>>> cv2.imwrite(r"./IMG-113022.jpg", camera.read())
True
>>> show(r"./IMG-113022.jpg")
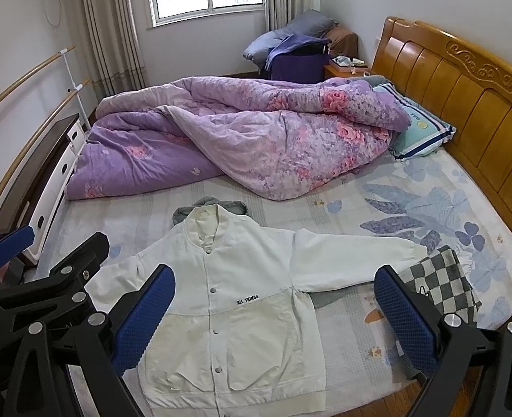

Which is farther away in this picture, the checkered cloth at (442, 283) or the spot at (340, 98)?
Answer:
the spot at (340, 98)
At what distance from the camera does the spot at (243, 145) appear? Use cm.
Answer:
98.8 centimetres
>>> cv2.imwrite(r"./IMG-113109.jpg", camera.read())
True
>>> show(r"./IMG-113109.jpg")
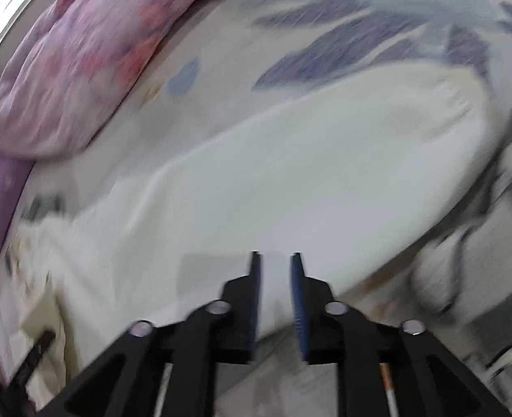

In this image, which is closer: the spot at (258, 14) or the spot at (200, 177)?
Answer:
the spot at (200, 177)
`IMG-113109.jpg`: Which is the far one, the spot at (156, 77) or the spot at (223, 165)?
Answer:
the spot at (156, 77)
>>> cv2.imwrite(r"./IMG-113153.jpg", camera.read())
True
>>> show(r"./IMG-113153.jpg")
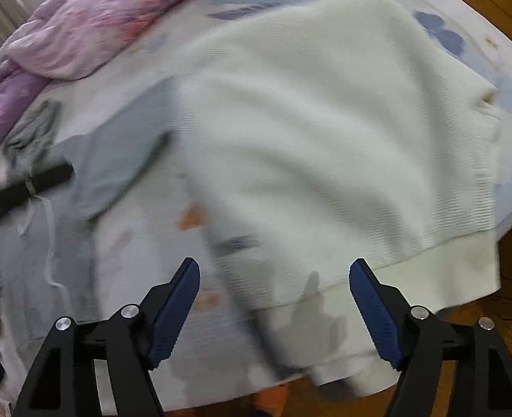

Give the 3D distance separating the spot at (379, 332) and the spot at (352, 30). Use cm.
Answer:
22.5 centimetres
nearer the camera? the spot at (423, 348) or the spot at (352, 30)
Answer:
the spot at (423, 348)
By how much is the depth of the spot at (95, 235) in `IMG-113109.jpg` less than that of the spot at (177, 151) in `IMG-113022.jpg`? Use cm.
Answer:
73.4 centimetres
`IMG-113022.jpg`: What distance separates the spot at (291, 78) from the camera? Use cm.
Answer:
205.8 centimetres
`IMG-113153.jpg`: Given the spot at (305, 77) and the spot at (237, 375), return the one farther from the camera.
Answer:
the spot at (237, 375)
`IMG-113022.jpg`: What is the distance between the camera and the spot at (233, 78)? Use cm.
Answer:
130.7 centimetres
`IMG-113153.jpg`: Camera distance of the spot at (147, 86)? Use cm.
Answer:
31.3 centimetres
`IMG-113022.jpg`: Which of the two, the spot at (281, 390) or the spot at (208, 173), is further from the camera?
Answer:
the spot at (208, 173)
